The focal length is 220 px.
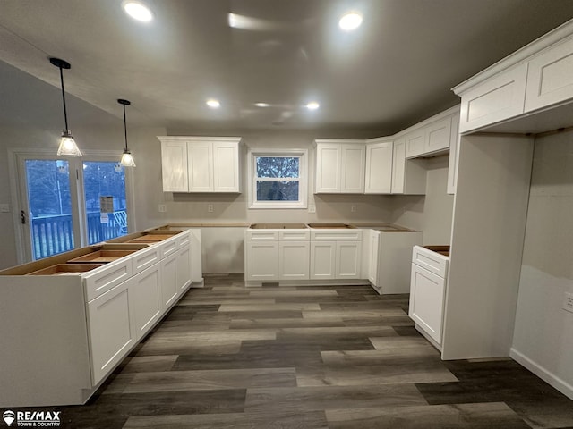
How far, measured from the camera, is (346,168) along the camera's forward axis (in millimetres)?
3621

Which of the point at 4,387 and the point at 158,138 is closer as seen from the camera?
the point at 4,387

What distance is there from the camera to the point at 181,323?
2.43 meters

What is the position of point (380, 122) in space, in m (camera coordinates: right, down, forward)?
(1.47, -1.43, 3.44)

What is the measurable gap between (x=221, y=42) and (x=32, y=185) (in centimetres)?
442

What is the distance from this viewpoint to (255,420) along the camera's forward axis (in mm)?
1397

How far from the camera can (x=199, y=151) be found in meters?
3.49

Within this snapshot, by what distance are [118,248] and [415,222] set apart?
379 centimetres

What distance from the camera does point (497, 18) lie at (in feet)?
4.39

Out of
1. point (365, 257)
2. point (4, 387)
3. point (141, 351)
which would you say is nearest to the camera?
point (4, 387)

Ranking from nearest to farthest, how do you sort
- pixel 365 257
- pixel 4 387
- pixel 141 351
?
pixel 4 387, pixel 141 351, pixel 365 257

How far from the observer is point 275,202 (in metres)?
4.02

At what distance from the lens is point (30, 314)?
1396 millimetres

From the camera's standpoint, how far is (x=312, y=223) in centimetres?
398

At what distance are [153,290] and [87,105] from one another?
2585 millimetres

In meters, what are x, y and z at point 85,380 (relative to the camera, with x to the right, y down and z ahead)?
(-1.33, 1.10, 1.47)

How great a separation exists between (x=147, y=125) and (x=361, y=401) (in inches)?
176

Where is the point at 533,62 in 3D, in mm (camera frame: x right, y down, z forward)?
(1390, -860, 1248)

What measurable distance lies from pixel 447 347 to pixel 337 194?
102 inches

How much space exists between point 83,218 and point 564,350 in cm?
600

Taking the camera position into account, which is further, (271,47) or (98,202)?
(98,202)

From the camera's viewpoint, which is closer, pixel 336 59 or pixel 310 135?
pixel 336 59

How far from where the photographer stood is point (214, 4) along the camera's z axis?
1.25 meters
